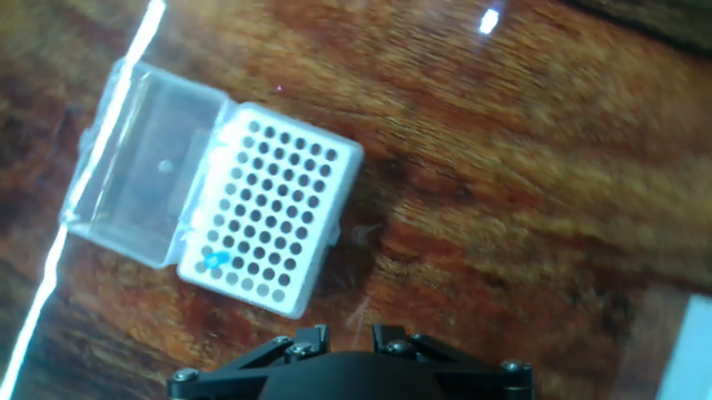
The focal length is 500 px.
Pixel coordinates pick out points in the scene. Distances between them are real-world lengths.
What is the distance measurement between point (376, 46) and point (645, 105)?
198 mm

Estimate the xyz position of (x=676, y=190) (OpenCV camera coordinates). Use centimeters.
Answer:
(22.8, -0.4, 36.2)

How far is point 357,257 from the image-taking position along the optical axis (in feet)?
1.219

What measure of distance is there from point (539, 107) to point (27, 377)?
43.3 cm

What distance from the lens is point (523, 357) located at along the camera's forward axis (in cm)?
36.8

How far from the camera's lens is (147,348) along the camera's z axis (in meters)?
0.378

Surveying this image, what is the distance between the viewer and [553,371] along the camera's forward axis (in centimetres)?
36.7

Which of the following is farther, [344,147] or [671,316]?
[671,316]

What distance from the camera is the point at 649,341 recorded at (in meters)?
0.364

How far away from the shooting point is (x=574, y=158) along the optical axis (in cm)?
36.5

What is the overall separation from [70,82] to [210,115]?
0.361ft

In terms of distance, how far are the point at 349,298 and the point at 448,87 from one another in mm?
172

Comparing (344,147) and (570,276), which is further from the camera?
(570,276)

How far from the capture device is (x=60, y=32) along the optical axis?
1.242 ft

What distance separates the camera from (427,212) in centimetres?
36.9

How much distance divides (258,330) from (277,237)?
0.097 m

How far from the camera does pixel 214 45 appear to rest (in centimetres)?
37.4

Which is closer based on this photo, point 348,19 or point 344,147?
point 344,147

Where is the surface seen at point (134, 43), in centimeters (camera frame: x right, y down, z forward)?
(-16.8, -11.3, 37.7)

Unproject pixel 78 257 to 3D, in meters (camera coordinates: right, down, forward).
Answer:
(-0.211, 0.046, 0.379)

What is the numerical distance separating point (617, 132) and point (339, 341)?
0.829ft
